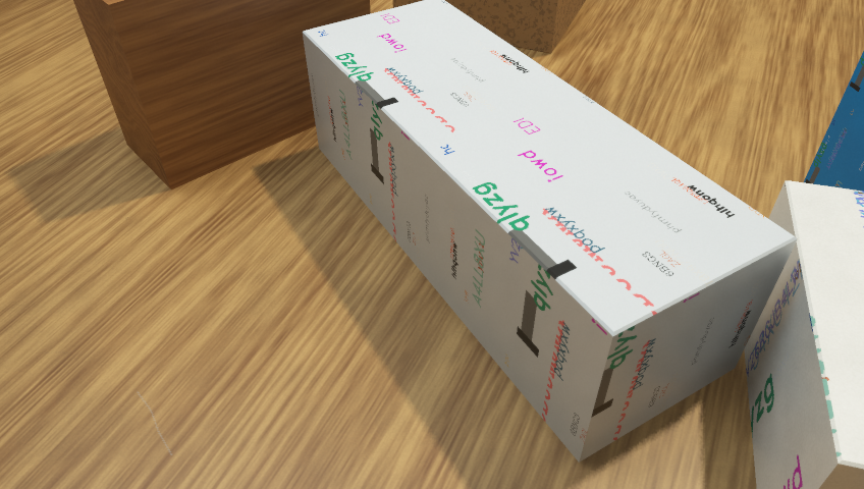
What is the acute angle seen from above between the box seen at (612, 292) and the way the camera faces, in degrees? Roughly 30°.
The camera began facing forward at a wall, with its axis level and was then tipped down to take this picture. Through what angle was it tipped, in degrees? Roughly 43°.
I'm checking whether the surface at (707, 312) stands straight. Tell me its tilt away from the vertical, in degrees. Roughly 0°.
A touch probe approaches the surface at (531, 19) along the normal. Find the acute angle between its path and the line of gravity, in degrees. Roughly 90°.
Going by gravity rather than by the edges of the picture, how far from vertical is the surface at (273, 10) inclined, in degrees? Roughly 0°.
